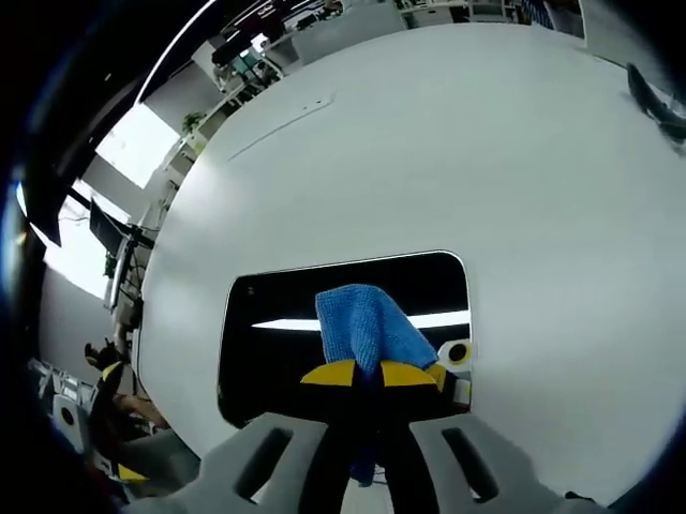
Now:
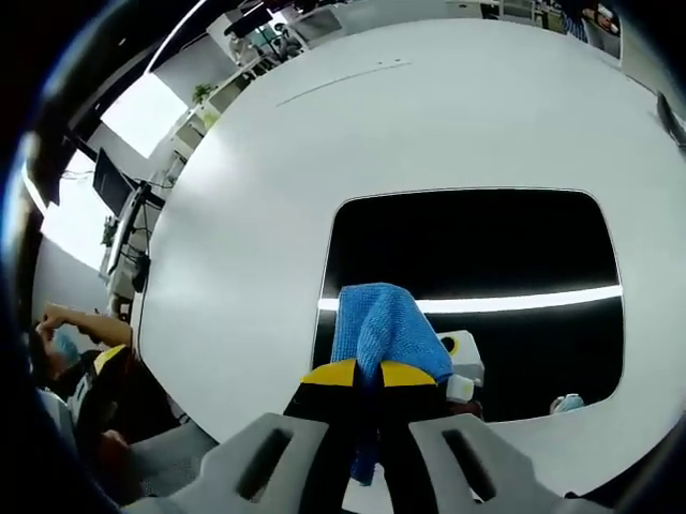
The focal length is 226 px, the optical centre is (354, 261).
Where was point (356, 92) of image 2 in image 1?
[269, 150]
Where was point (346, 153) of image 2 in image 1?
[242, 225]
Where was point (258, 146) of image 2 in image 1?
[203, 208]
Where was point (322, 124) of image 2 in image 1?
[238, 191]
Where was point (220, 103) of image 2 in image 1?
[208, 131]
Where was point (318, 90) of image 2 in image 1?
[250, 145]
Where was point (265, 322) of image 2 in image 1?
[195, 359]
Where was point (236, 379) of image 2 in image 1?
[185, 396]
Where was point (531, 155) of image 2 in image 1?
[385, 205]
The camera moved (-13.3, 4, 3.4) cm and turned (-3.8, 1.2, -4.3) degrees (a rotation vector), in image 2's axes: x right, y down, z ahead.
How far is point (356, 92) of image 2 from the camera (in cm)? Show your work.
In image 1: (269, 150)
Lens distortion: too large to triangulate
Depth ≈ 26.9 cm
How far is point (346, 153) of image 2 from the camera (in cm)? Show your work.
In image 1: (242, 225)
Lens distortion: too large to triangulate
Depth ≈ 21.6 cm
